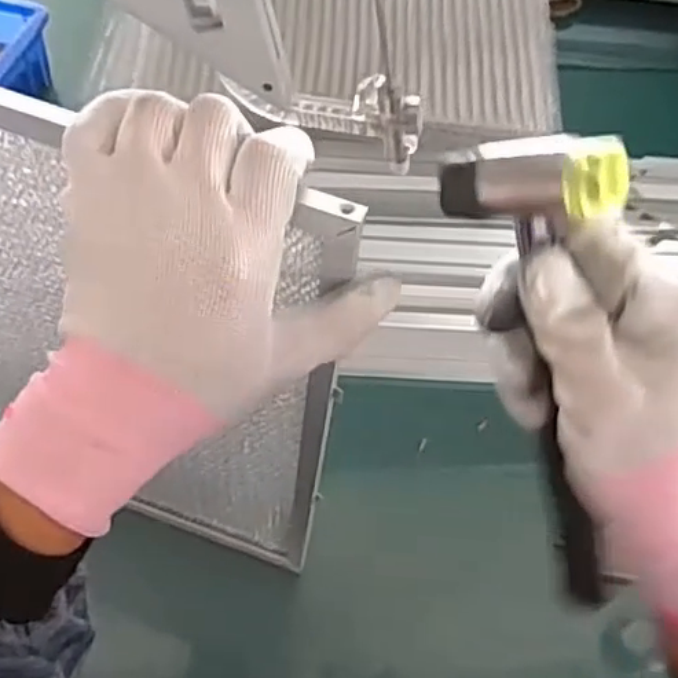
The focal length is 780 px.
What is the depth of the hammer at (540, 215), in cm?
32.5
